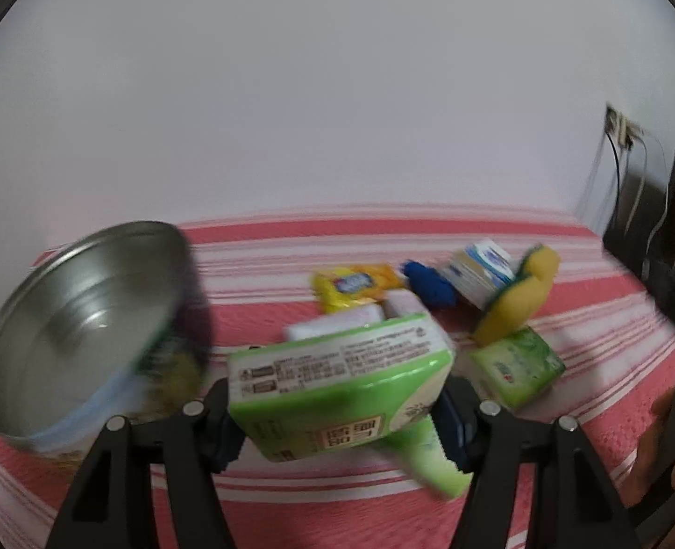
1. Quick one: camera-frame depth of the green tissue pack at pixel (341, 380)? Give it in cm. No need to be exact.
7 cm
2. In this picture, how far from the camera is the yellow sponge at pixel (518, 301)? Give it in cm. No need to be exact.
22 cm
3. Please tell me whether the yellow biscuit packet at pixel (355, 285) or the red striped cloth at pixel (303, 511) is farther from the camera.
the yellow biscuit packet
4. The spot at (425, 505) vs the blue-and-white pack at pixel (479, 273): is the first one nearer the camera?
yep
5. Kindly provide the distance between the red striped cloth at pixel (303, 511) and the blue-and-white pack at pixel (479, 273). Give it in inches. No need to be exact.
10 in
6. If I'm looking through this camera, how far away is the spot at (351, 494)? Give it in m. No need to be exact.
0.15 m
